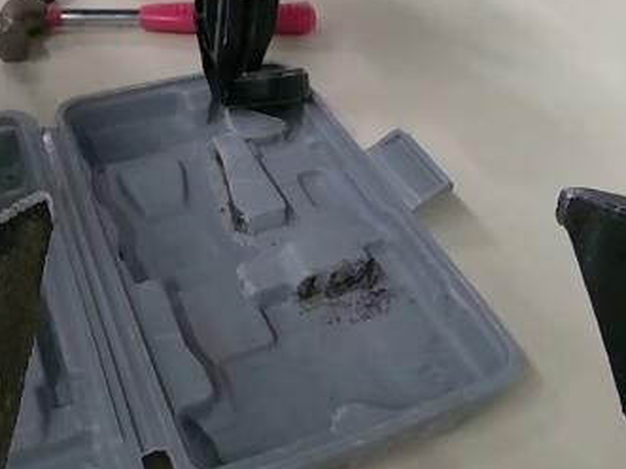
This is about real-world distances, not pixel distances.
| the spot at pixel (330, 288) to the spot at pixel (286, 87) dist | 10.5 cm |
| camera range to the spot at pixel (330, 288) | 27.6 cm |
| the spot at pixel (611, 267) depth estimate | 9.3 cm |
